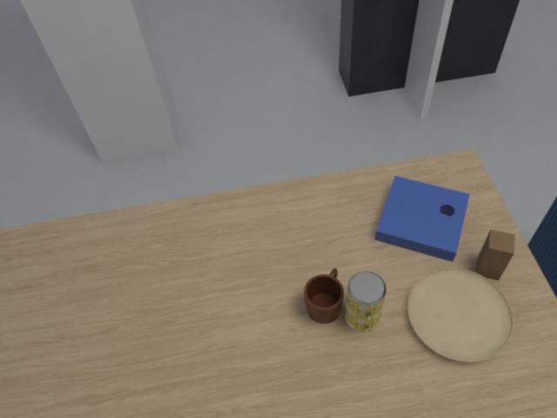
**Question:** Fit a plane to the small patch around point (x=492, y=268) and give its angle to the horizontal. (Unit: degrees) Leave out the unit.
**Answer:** 90

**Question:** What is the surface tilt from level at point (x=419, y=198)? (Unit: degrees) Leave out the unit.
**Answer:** 0

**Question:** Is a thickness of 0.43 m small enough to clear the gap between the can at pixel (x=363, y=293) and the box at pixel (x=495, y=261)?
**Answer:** no

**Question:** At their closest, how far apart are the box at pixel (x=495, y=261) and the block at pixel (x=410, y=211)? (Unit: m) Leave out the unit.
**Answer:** 0.04

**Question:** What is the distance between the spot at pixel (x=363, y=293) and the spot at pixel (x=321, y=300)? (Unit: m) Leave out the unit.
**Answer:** 0.14

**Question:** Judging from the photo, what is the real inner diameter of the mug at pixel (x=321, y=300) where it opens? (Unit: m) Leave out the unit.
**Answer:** 0.06

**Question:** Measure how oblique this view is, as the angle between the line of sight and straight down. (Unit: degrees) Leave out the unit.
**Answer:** 37

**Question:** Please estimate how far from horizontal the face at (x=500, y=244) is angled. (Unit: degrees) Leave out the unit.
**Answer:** 0

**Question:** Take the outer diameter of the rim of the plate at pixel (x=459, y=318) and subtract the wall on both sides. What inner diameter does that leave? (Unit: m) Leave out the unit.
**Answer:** 0.19

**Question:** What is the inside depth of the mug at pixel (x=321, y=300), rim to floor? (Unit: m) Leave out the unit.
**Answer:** 0.06

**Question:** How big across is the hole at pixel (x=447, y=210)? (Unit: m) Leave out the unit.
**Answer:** 0.03

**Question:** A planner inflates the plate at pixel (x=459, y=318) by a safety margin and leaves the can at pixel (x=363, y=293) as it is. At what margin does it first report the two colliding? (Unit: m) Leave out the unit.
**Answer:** 0.05

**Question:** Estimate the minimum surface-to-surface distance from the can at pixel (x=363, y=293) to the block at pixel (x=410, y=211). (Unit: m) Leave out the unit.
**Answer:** 0.14

